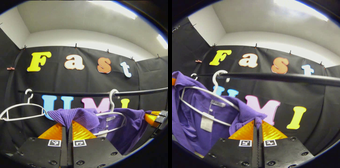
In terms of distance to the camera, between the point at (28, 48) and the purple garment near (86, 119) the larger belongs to the point at (28, 48).
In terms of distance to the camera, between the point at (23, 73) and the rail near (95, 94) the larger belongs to the point at (23, 73).
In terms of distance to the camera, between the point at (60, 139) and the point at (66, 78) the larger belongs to the point at (66, 78).
